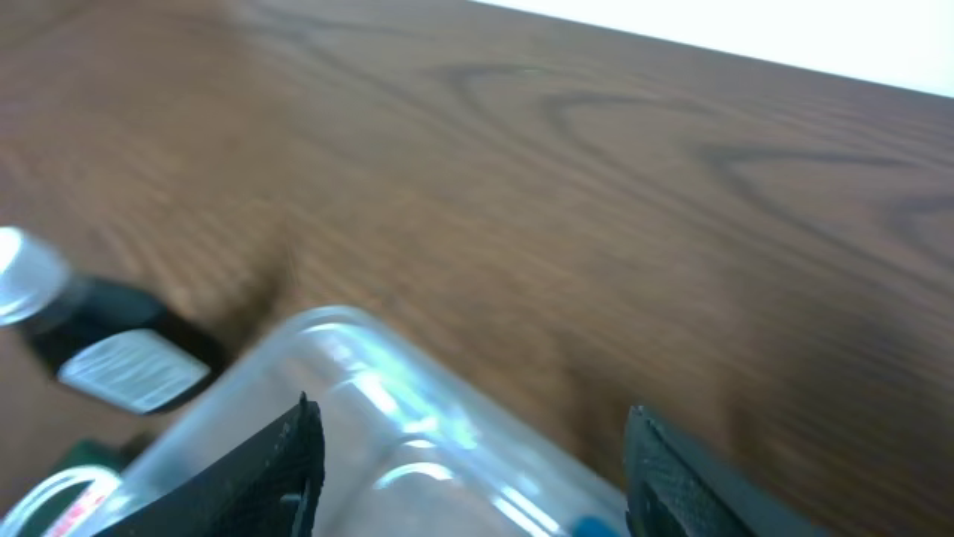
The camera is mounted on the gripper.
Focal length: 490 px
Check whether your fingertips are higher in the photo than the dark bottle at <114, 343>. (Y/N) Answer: N
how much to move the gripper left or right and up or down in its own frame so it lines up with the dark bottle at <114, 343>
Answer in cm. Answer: left: 15.0 centimetres / down: 4.1 centimetres
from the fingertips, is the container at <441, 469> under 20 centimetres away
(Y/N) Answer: Y
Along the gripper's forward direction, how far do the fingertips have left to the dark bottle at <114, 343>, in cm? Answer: 9.6 centimetres
